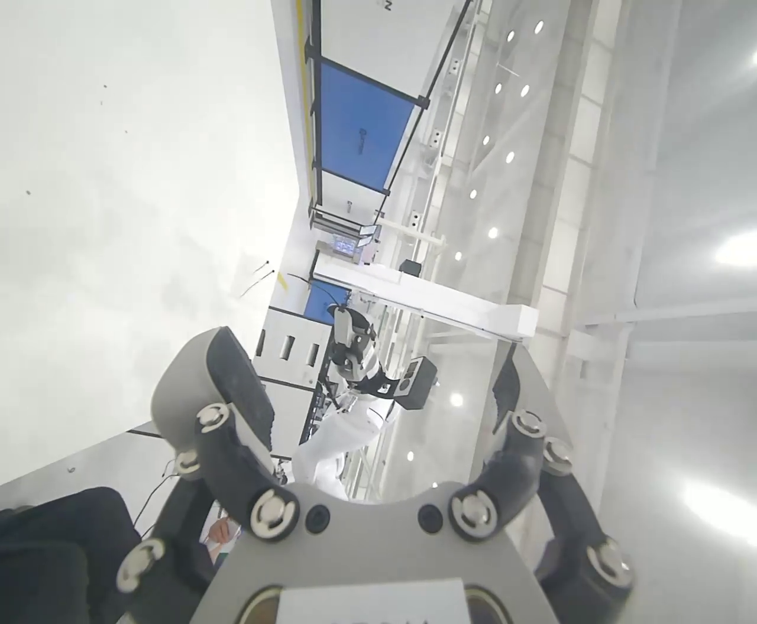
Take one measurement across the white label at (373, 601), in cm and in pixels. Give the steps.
True size ~ 3.3 cm
Endpoints: (280, 601), (465, 601)
Size in the image = 465 - 280 = 185 px
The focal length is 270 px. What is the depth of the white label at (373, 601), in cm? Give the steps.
Depth = focal length * true size / size in the image = 270 * 3.3 / 185 = 4.8 cm
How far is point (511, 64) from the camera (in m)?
4.285
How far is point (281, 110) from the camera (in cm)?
50.6
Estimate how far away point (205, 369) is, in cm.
8.4
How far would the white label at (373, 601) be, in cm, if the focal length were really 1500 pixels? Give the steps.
Depth = focal length * true size / size in the image = 1500 * 3.3 / 185 = 26.8 cm
